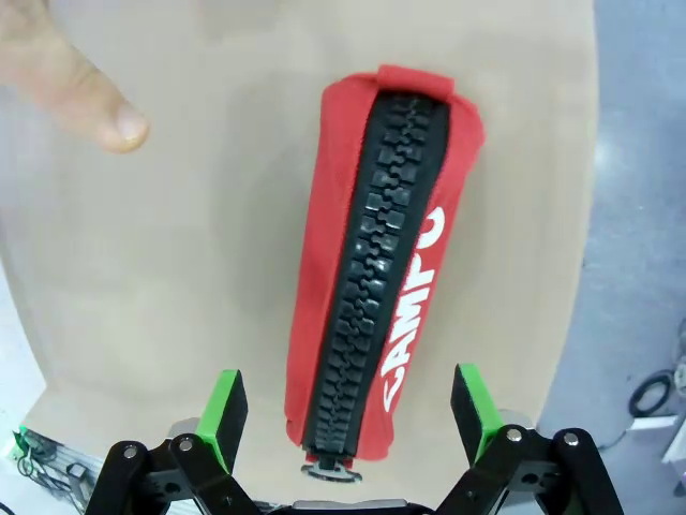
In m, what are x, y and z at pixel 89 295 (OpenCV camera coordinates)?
(-0.216, 0.026, 0.283)

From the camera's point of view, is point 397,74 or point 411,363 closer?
point 397,74

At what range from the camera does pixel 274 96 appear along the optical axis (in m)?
0.208

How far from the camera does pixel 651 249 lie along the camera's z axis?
1.051m

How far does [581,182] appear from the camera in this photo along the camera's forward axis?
20.3 cm

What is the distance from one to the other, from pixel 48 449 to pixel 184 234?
0.800 metres

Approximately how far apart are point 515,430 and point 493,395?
19.4 centimetres

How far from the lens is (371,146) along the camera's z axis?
5.00 inches

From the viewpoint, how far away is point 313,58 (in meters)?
0.197

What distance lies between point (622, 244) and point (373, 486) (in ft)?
3.920

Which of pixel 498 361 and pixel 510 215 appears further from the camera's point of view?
pixel 498 361

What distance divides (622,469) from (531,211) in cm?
215.4

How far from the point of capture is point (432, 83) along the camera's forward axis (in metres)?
0.131

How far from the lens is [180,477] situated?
8.7cm

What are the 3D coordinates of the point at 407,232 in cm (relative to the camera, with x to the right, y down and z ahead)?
(2.1, -1.1, 12.8)

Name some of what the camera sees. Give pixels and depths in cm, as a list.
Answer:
- red pouch (385, 258): 13.0 cm

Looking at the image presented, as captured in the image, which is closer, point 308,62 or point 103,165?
point 308,62

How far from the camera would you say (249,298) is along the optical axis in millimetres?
261
